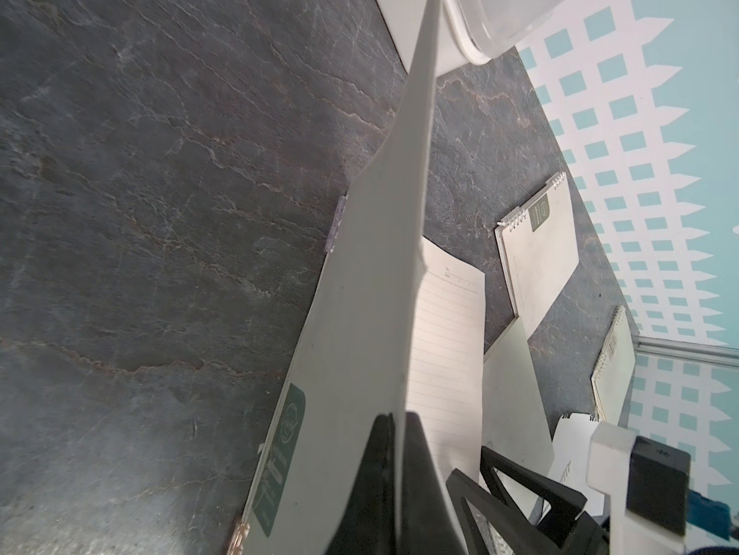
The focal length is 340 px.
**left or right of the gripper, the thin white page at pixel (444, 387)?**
Right

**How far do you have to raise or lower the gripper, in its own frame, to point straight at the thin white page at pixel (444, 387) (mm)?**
174 mm down

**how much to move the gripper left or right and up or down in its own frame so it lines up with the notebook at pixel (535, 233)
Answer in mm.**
191 mm right, then 98 mm down

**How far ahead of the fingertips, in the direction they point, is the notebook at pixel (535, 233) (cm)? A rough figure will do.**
34 cm

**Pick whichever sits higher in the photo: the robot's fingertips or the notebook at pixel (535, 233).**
The notebook at pixel (535, 233)

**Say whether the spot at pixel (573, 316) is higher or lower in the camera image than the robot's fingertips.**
Higher

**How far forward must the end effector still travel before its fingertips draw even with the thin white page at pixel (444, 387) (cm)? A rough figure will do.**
17 cm

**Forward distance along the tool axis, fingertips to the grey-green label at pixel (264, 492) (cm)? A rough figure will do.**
6 cm

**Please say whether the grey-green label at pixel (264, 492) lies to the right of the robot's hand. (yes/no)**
No

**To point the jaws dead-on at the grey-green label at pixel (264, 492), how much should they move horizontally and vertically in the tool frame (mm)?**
78 mm left, then 132 mm down

